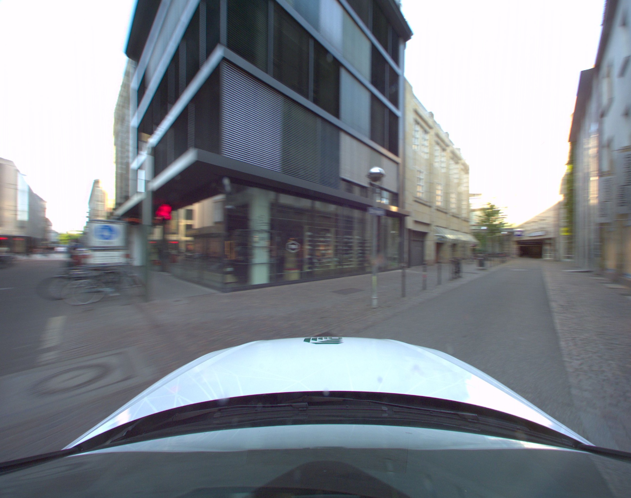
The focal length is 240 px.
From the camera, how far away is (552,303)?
21.0 ft

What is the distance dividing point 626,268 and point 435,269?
8452 mm

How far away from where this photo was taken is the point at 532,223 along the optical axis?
38.5 meters

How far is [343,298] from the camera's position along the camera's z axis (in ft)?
23.3

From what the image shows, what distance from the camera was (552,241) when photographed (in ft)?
119

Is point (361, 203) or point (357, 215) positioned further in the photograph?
point (357, 215)

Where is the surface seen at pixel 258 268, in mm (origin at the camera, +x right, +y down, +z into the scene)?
(-2361, 815, 9131)

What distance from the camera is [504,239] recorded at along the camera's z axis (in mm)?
50441

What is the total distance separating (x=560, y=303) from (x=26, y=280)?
21583 millimetres

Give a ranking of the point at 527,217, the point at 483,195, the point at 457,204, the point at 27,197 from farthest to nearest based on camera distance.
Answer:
the point at 27,197, the point at 483,195, the point at 527,217, the point at 457,204

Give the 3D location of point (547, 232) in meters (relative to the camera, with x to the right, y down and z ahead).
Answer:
(32.91, -2.13, 34.12)

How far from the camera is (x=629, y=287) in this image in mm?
8714

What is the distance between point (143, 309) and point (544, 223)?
4846 centimetres

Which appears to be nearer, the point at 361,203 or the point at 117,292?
the point at 117,292

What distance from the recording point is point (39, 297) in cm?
746

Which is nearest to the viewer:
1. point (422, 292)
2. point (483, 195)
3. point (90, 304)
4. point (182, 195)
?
point (90, 304)

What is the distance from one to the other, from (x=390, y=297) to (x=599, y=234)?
15737 mm

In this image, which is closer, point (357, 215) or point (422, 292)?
point (422, 292)

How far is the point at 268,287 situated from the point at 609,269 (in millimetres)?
18131

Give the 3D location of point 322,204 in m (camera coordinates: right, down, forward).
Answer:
(0.11, -2.09, 11.57)

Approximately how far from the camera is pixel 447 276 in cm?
1271

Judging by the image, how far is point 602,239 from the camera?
1362cm

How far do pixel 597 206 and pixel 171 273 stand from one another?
69.9 feet
